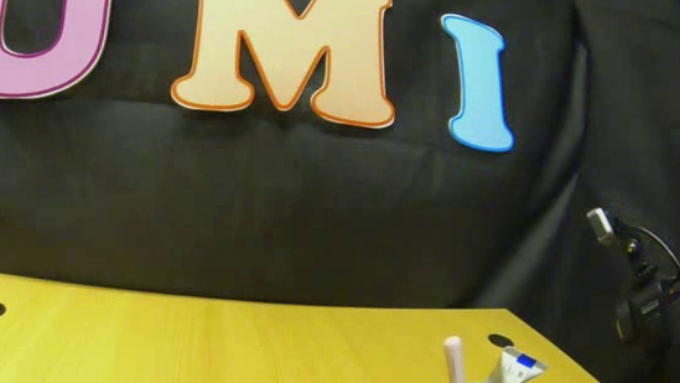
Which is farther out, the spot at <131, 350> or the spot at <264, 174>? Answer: The spot at <264, 174>
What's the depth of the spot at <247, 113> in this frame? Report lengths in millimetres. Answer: 516 millimeters
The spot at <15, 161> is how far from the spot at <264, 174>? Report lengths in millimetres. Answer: 353 millimeters
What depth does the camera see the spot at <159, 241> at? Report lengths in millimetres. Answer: 508 millimeters
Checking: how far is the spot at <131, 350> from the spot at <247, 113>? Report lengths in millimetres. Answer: 375 millimeters
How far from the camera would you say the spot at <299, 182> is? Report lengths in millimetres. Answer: 563 millimeters
